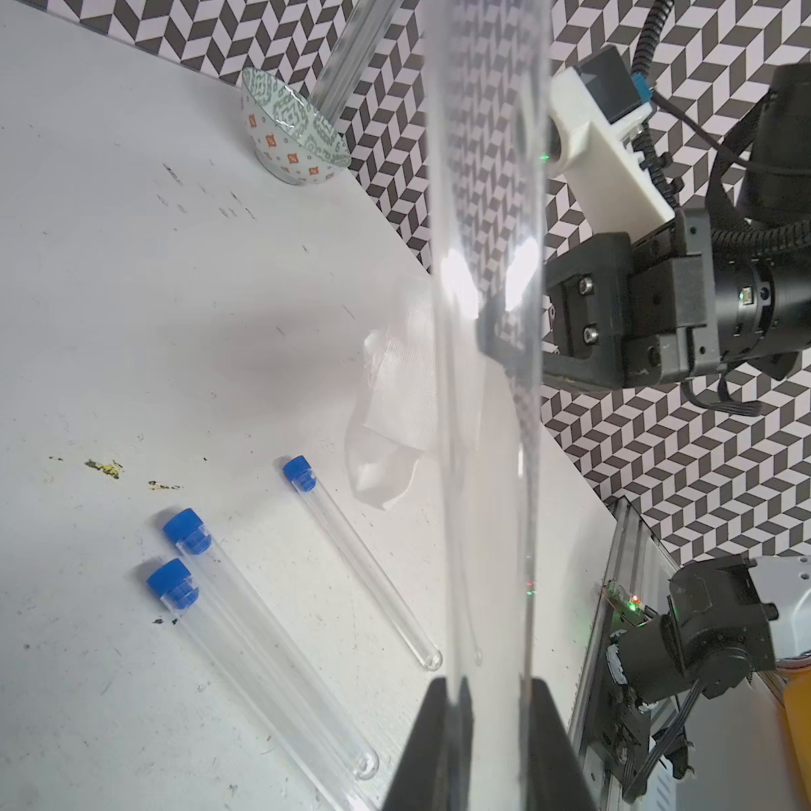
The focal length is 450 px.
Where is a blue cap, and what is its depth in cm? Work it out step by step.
Location: (172, 586)
Edges: (160, 567), (189, 606)
Apparent span = sqrt((189 - 160)**2 + (606 - 567)**2) = 49 px
True span ~ 2.2 cm
Distance = focal length * true span / apparent span = 450 * 2.2 / 49 = 20.2 cm
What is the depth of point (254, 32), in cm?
53.2
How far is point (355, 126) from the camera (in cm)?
68.9
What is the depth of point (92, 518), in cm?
21.3
